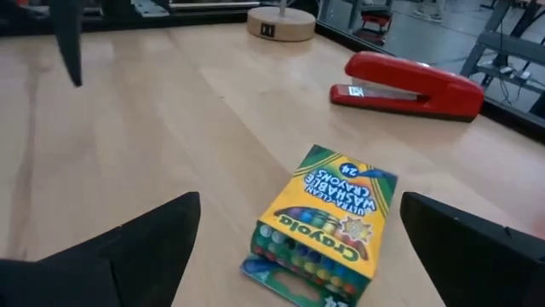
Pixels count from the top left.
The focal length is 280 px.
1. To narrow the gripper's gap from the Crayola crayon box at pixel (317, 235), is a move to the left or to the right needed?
Right.
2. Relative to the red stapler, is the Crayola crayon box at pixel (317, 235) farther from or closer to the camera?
Closer.
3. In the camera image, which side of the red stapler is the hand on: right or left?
Left.
